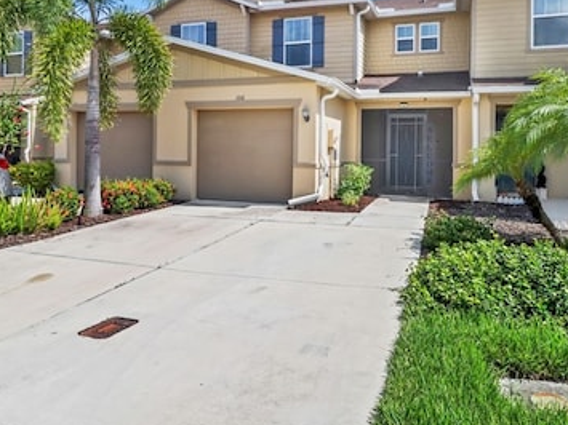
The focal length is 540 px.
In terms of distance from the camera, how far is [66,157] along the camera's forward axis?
14.5 meters

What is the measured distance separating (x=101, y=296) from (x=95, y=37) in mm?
6742

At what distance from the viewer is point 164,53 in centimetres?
1105

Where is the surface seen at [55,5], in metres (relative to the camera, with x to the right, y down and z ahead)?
(-4.24, -3.85, 9.70)

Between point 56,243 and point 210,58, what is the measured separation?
663cm

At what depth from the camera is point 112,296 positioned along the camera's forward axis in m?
5.74

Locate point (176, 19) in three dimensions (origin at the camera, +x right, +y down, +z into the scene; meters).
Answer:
(-3.63, -6.54, 17.77)

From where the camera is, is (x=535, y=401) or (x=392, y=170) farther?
(x=392, y=170)

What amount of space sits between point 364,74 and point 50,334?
14207 millimetres

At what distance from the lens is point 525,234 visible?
884cm

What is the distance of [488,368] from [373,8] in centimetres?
1414

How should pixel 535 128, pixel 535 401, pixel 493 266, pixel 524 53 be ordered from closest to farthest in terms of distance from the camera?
pixel 535 401 < pixel 493 266 < pixel 535 128 < pixel 524 53

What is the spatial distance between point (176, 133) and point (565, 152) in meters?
9.33

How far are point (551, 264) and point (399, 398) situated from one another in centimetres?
300

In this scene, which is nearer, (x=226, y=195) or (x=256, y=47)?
(x=226, y=195)

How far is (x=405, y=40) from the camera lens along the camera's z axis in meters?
16.7

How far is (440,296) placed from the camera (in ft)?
17.5

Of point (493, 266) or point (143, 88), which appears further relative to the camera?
point (143, 88)

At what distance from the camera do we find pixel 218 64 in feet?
42.9

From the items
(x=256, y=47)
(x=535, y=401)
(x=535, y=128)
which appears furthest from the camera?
(x=256, y=47)

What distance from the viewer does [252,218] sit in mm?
10821

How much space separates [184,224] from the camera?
10.1 meters

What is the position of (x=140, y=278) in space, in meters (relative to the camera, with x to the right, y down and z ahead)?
(-1.72, 0.78, 6.42)
